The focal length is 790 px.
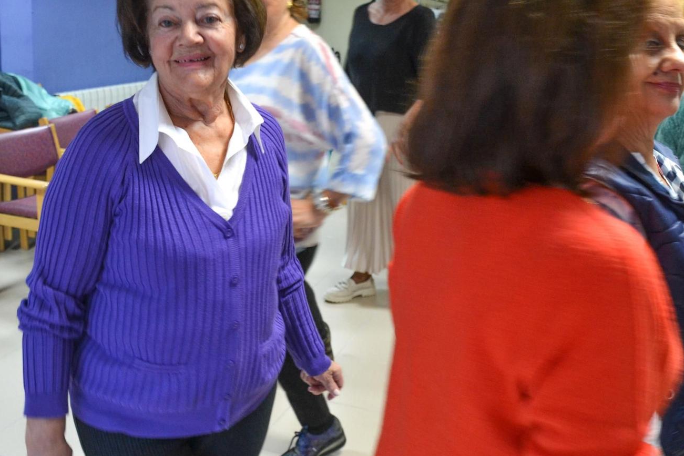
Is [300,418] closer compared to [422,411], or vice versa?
[422,411]

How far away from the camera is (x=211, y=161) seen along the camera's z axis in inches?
57.0

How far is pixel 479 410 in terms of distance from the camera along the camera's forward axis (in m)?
0.83

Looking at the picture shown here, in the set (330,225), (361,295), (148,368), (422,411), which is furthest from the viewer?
(330,225)

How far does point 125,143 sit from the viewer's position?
131cm

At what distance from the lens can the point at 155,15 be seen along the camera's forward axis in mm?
1405

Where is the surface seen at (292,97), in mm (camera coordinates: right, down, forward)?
(-138, -361, 2177)

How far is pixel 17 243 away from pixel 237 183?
394cm

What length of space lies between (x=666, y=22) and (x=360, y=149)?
112 cm

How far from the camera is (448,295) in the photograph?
2.77ft

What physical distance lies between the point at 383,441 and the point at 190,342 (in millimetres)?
430

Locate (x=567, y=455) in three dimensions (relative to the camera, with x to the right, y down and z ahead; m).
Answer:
(0.22, 0.22, 0.76)

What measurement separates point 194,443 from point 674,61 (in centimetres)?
103

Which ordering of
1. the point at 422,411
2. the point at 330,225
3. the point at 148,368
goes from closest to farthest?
the point at 422,411 → the point at 148,368 → the point at 330,225

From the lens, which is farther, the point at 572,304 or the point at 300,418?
the point at 300,418

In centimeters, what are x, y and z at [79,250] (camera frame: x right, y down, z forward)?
(-42, 3, 128)

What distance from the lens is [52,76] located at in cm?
617

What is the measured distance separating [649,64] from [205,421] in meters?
0.93

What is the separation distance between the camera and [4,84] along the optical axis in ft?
16.6

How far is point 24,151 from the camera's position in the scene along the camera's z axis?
170 inches

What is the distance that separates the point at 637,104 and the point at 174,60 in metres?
0.79

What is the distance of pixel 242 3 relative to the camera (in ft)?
4.87

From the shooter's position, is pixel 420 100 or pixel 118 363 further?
pixel 118 363
